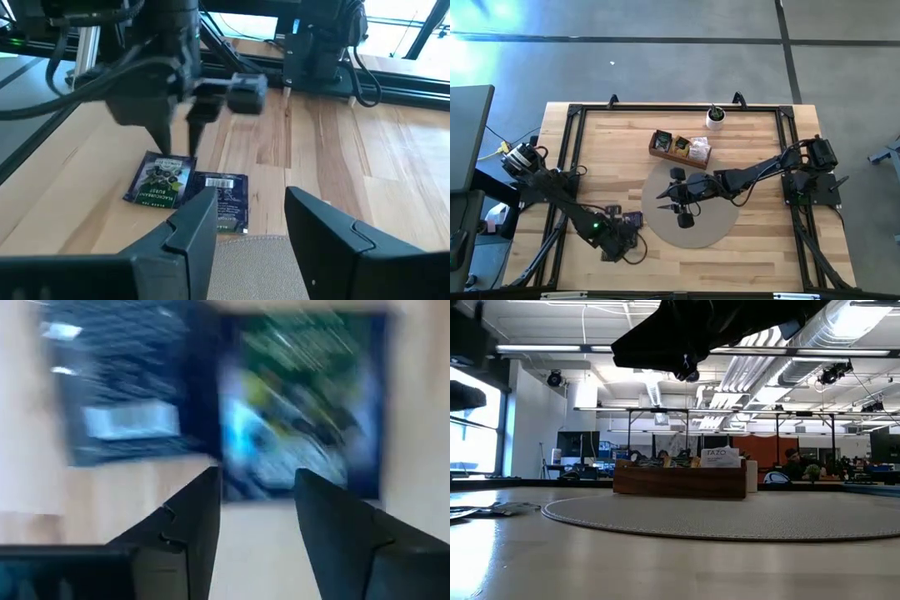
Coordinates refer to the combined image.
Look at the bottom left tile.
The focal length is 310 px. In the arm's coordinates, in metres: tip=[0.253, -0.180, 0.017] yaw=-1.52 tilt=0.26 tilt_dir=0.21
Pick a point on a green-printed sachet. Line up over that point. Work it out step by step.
Green-printed sachet: pixel (305, 399)
Where the gripper would land: (261, 475)
Error right in the picture ≈ 0.017 m
Error up in the picture ≈ 0.030 m
Picture right, in the arm's axes = (cos(yaw), sin(yaw)) = (cos(-1.52), sin(-1.52)) = (0.051, -0.999)
Picture up, in the arm's axes = (-sin(yaw), cos(yaw)) = (0.999, 0.051)
Move = error right * picture right + error up * picture up = 0.017 * (0.051, -0.999) + 0.030 * (0.999, 0.051) = (0.031, -0.015) m
Target = tip + move = (0.253, -0.180) + (0.031, -0.015) = (0.284, -0.195) m
Distance to move = sqrt(0.031^2 + (-0.015)^2) = 0.034 m
Lined up already (within 0.02 m)? 0.034 >= 0.02, so no
